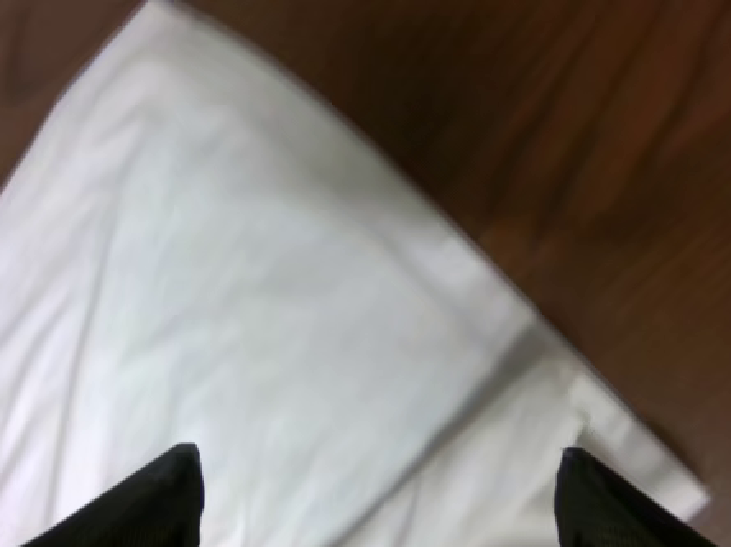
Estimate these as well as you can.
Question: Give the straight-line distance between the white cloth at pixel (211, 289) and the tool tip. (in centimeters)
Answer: 17.9

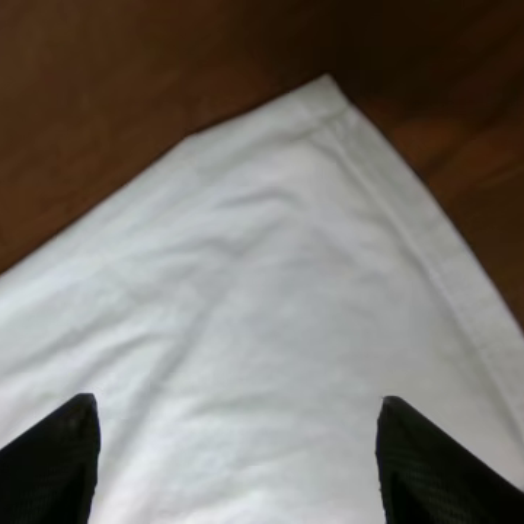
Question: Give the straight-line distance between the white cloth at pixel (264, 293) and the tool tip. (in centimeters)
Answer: 14.4

